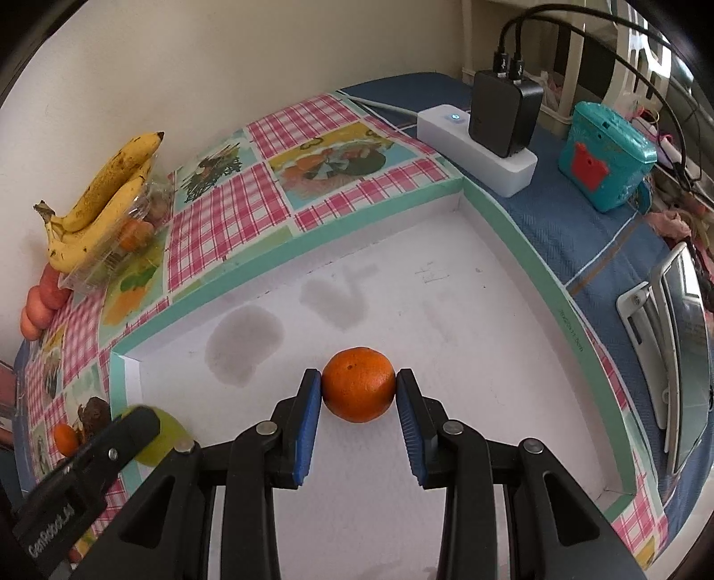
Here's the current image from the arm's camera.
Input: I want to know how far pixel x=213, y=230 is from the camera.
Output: 20.9 cm from the camera.
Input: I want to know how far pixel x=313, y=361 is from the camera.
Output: 15.1 cm from the camera.
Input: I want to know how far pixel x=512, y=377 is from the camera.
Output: 12.8 cm from the camera.
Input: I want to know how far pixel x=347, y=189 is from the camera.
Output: 19.6 cm from the camera.
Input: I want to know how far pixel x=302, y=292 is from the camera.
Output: 17.0 cm from the camera.
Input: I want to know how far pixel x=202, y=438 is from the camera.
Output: 14.0 cm from the camera.
